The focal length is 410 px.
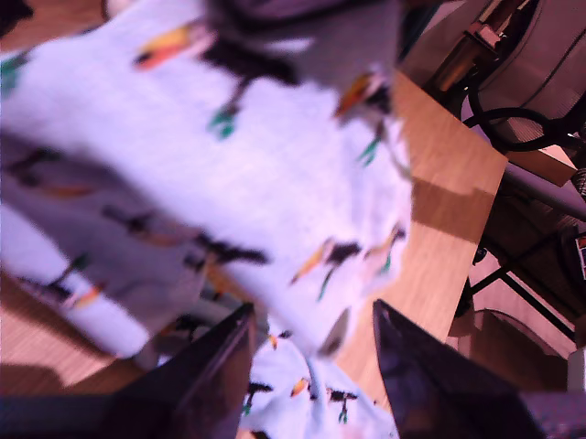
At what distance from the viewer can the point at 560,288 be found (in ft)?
4.890

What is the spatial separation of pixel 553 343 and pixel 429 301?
5.936ft

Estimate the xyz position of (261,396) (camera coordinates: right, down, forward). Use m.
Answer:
(-0.021, 0.096, 0.231)

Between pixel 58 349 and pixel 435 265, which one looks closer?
pixel 58 349

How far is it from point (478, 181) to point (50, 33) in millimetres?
496

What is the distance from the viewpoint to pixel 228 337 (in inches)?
4.15

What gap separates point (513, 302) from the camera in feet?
6.097

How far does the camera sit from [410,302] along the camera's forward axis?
0.350m

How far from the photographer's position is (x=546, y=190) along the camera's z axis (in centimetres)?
122.9

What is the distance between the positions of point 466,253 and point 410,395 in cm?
36.4

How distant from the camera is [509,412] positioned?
5.9cm

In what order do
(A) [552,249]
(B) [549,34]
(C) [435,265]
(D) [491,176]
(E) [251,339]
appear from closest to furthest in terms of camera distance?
(E) [251,339] → (C) [435,265] → (D) [491,176] → (B) [549,34] → (A) [552,249]

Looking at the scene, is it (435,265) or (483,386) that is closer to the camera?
(483,386)

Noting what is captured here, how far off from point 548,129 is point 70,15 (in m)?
1.144

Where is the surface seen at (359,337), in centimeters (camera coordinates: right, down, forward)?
(4.4, 8.2, 30.2)

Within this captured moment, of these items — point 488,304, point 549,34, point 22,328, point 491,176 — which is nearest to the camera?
point 22,328

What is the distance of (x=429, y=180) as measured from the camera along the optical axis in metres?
0.489

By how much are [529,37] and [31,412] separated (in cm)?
146.4

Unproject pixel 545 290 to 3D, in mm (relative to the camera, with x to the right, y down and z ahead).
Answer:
(913, 244, 1546)

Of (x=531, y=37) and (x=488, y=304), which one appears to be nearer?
(x=531, y=37)

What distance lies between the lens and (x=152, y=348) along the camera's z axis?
0.223 m

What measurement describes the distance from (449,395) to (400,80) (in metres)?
0.626

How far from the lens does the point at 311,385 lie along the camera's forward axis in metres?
0.235
